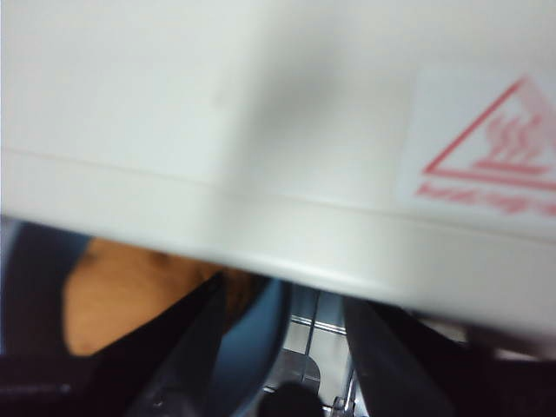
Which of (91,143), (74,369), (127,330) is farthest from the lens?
(127,330)

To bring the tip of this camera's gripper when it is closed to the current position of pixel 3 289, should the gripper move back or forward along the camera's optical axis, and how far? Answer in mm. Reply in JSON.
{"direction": "forward", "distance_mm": 34}

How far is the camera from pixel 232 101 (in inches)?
2.78

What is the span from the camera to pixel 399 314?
0.100 meters

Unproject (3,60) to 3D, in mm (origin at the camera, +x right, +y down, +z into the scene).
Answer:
(-63, -33, 88)

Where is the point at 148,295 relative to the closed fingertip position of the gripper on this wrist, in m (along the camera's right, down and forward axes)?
(-0.049, 0.006, 0.006)

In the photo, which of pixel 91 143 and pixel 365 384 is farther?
pixel 365 384

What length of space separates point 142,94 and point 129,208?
23mm

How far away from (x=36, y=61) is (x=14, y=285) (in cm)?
12.6

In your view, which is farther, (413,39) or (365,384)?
(365,384)

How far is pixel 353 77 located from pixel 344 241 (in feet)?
0.090

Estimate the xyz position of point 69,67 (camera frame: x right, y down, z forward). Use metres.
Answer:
(-0.045, -0.029, 0.082)

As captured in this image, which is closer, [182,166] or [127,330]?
[182,166]

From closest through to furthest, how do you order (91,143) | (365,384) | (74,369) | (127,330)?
(74,369) < (91,143) < (365,384) < (127,330)

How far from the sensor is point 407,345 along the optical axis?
0.086 m

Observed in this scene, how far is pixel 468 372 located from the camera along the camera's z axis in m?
0.064

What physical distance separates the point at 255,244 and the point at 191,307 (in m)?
0.048

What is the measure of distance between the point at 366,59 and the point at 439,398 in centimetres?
6.1

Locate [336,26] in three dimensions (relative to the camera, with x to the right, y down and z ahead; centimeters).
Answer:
(0.9, -3.2, 6.9)

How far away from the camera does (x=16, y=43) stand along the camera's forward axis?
0.088m

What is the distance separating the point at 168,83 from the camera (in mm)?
75

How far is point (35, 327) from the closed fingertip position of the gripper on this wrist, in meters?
0.119

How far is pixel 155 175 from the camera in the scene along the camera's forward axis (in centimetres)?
7.1

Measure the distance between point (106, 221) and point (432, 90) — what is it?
0.060 m

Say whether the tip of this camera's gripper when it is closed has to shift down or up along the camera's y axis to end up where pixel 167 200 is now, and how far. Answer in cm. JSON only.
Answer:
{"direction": "up", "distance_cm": 2.7}

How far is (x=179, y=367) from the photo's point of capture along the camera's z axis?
8.8cm

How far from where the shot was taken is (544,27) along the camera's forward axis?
2.39 inches
